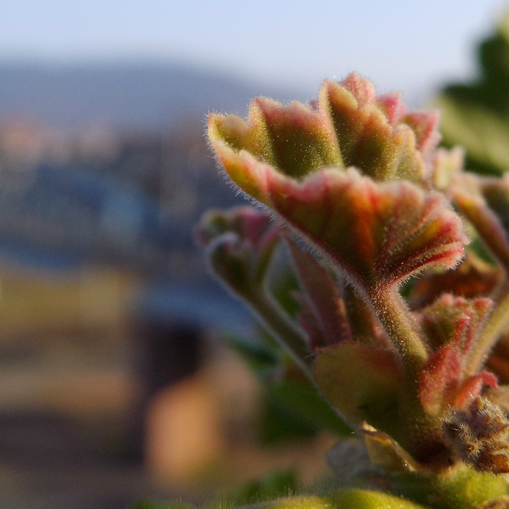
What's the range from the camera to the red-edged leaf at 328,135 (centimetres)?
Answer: ~8.6 cm
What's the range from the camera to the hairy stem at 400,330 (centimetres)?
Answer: ~8.9 cm
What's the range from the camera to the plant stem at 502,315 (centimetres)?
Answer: ~9.7 cm
